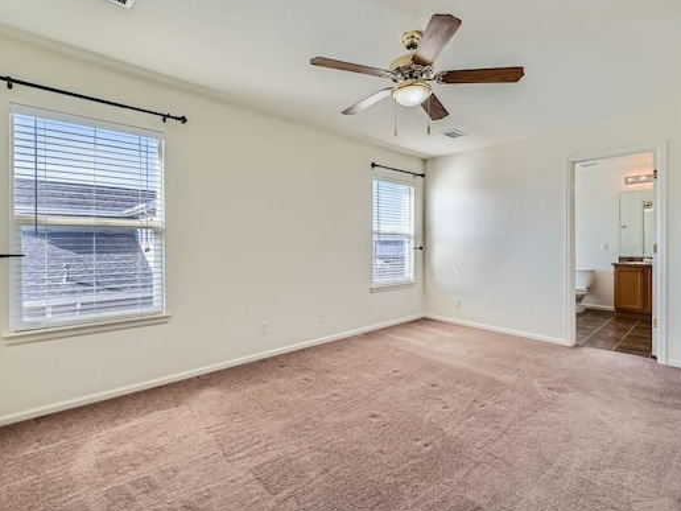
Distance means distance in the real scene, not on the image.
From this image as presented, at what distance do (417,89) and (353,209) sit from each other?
244cm

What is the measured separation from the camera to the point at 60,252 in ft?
8.68

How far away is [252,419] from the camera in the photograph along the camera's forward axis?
2.51 m

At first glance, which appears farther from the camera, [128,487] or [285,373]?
[285,373]

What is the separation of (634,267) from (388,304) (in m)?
4.04

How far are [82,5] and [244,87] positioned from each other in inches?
47.5

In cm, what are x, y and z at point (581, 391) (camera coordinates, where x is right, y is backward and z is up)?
(195, -281, -109)

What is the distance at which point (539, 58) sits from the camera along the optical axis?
246cm

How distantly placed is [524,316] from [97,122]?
4.83 meters

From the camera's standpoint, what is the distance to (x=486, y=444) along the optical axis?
2113 millimetres

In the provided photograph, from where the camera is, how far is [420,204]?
5.50 metres

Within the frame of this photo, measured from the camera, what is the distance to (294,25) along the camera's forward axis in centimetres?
217

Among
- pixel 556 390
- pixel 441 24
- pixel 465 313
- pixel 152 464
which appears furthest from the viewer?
pixel 465 313

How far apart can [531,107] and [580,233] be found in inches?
171

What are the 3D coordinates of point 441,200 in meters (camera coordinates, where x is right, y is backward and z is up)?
(1.54, -5.32, 0.84)

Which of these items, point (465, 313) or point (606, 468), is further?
point (465, 313)

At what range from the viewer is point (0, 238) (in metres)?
2.44

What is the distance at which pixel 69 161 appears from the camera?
2660 millimetres

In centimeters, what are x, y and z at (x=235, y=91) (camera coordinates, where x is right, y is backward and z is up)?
(-92, -318, 145)

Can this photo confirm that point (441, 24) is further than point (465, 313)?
No

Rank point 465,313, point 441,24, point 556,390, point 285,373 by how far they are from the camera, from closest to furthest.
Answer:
point 441,24, point 556,390, point 285,373, point 465,313

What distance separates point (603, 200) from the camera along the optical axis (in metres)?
6.28

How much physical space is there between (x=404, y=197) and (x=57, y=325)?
4228 millimetres
